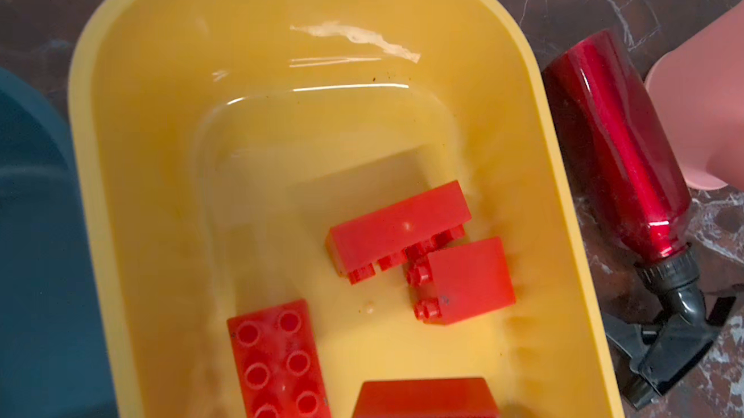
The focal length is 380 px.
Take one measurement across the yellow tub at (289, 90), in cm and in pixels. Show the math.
True size ≈ 16.4 cm
Edge pixels: (105, 327), (581, 241)
Size in pixels = √((581 − 105)² + (327 − 241)²) = 484 px
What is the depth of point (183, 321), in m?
0.14
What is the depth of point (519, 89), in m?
0.17
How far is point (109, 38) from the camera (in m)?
0.12
